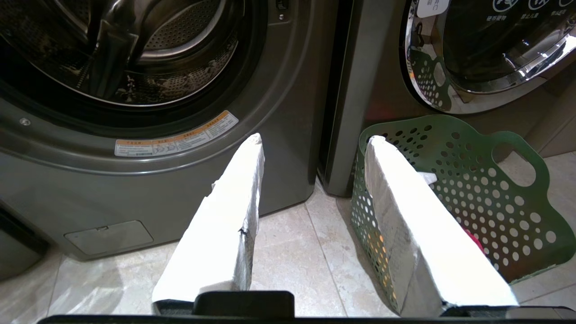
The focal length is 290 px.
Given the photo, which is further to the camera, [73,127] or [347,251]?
[347,251]

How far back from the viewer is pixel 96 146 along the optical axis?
0.528 meters

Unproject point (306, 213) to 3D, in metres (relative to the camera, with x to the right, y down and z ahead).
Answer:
(0.065, 0.141, 0.850)

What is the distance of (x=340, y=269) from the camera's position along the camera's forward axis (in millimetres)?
735

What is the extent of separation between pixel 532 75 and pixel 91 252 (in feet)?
3.585

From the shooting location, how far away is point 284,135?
624 millimetres

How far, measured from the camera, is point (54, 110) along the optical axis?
47.0 cm

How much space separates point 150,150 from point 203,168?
104 millimetres

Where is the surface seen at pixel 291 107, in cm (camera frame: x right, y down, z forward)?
(1.5, -11.1, 57.5)

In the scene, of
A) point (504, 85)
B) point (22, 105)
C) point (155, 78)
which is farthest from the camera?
point (155, 78)

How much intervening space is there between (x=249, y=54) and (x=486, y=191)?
0.560m

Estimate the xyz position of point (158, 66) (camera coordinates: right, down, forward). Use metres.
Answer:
(-0.386, -0.302, 0.916)

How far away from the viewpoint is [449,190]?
0.719 m

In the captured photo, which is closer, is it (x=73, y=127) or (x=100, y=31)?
(x=73, y=127)

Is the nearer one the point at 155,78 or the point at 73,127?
the point at 73,127

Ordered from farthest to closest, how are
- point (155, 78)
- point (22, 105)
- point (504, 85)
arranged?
point (155, 78), point (504, 85), point (22, 105)

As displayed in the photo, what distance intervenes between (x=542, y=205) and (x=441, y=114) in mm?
260

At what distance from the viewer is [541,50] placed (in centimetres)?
60.2

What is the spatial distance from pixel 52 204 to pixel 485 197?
2.898ft

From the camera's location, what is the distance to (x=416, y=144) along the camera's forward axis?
0.720 m

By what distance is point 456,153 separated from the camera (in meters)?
0.685

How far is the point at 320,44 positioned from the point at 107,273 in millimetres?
738

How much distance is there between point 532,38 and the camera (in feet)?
1.912
